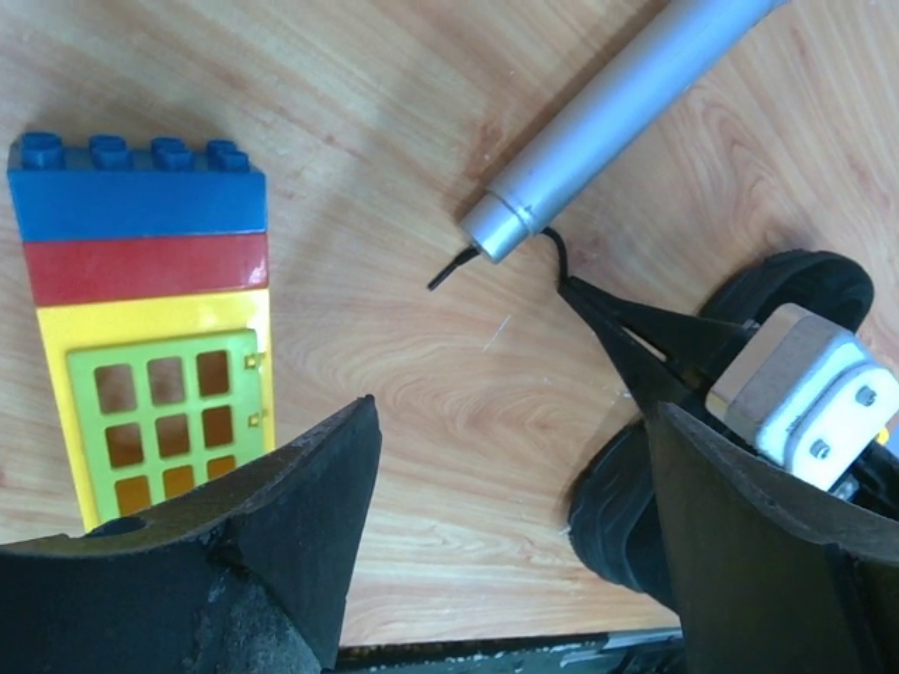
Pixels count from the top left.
[request] Must the jaws be moved left so they line up with the yellow block at pixel 104,323? Reply YES or NO.
[reply] YES
[request] Approach-axis distance from fingertips to the shoe at pixel 821,281, please.
[reply] 203 mm
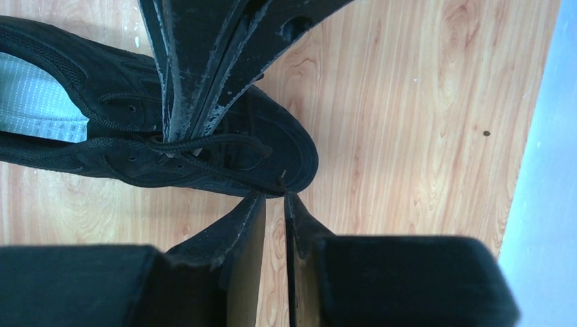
[request] Must the jaws be moved left so they line up with the shoe at pixel 60,76? Reply YES or NO.
[reply] YES
[request] Approach-axis distance from fingertips to the shoe at pixel 60,76, please.
[reply] 51 mm
